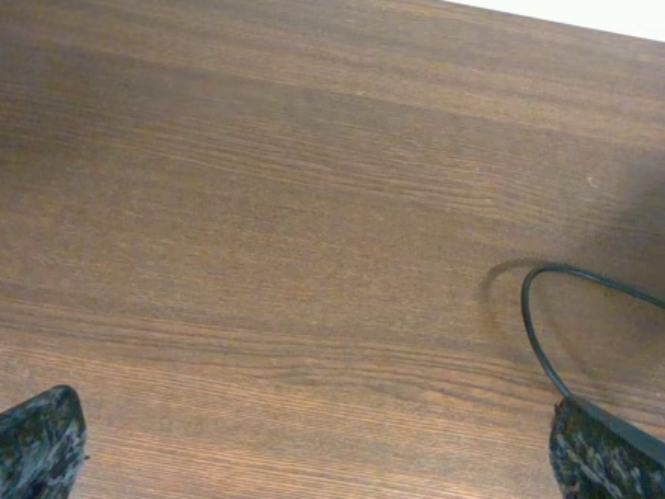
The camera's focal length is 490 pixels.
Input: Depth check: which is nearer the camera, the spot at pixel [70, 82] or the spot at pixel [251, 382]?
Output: The spot at pixel [251, 382] is closest.
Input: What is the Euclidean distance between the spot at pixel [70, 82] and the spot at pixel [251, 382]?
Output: 32.7 centimetres or so.
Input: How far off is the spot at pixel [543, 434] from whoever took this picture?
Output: It's 38.1 centimetres away.
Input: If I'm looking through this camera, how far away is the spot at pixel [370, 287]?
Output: I'd say 41.0 centimetres.
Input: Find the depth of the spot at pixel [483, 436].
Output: Looks like 37.6 centimetres.
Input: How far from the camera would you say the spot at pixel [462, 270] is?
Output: Approximately 42.3 centimetres.
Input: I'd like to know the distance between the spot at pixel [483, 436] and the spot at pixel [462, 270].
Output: ~13.4 centimetres
